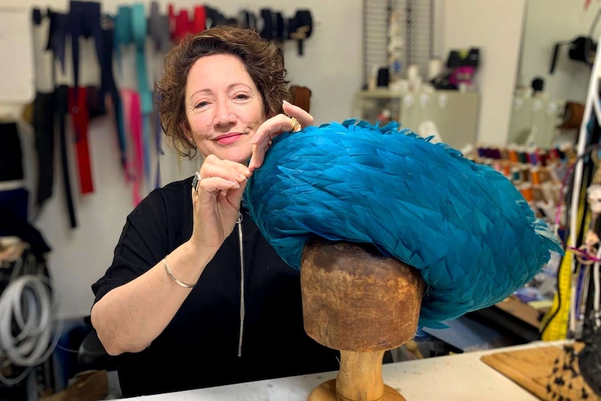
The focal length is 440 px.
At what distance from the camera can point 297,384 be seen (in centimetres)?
60

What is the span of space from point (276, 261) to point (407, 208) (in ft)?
0.93

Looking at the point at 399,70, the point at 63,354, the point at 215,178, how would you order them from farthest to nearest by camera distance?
the point at 399,70 → the point at 63,354 → the point at 215,178

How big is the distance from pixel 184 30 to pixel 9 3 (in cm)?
59

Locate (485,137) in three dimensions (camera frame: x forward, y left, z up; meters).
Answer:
(1.49, -0.63, 0.22)

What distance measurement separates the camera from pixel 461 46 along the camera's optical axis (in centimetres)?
158

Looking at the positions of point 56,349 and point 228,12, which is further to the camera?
point 228,12

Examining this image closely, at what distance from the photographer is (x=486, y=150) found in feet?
4.66

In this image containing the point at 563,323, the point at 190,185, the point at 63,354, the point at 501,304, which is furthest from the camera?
the point at 501,304

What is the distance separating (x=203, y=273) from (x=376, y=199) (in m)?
0.29

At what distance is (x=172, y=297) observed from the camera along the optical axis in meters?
0.49

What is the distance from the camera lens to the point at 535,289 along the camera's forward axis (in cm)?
112

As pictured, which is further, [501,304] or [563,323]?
[501,304]

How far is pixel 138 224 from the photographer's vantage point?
558mm

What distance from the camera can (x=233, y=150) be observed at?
1.58ft

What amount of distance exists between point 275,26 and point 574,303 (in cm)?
105

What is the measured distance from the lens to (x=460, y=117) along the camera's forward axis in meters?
1.51

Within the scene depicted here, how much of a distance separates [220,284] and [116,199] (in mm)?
378

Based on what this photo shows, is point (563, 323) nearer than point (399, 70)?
Yes

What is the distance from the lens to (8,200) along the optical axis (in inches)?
49.1

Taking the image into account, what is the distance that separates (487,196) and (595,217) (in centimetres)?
46

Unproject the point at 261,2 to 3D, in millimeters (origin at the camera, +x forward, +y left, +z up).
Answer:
(1427, 126, 645)

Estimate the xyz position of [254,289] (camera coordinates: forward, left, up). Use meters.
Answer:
(0.61, 0.06, -0.12)
